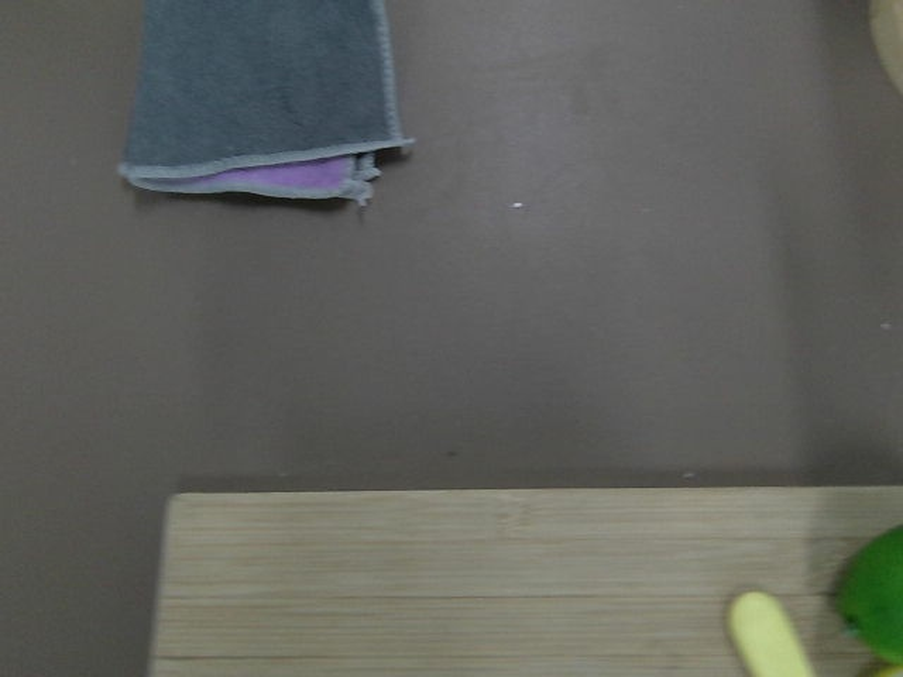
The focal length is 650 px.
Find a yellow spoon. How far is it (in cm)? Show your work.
Location: (764, 633)
Edge pixels: (740, 652), (794, 628)
Apparent span = sqrt((794 - 740)^2 + (652 - 628)^2) = 59 px
Real span: about 2.4 cm
Distance = focal length * real span / apparent span = 650 * 2.4 / 59 = 26.4 cm
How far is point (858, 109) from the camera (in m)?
0.332
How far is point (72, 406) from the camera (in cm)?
29.8
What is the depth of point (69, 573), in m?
0.283
